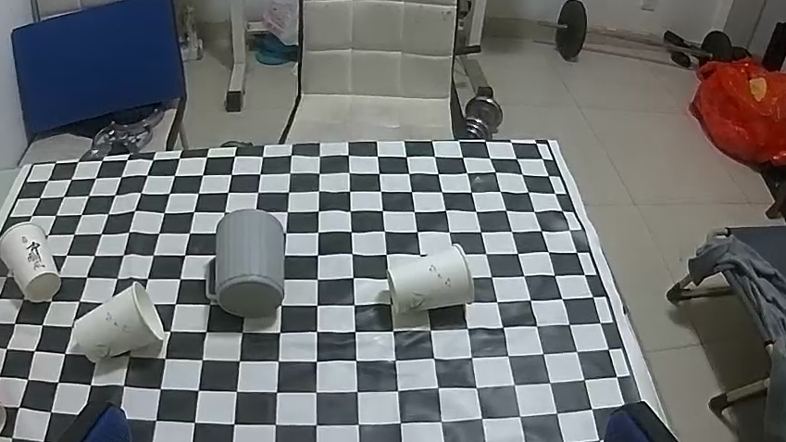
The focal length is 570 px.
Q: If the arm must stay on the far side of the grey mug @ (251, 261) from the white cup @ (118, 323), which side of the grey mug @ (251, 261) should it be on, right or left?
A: right
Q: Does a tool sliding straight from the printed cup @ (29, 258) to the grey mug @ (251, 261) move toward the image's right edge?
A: yes
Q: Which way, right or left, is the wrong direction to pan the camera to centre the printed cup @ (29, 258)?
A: right
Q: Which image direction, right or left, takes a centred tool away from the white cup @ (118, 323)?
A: right
